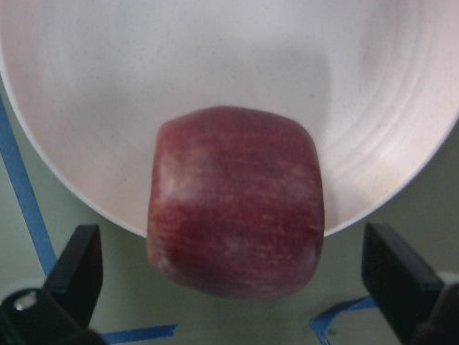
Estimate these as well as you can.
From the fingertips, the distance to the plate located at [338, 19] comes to 11 centimetres.
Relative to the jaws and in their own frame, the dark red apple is 0 centimetres right, 1 centimetre up and 1 centimetre back.
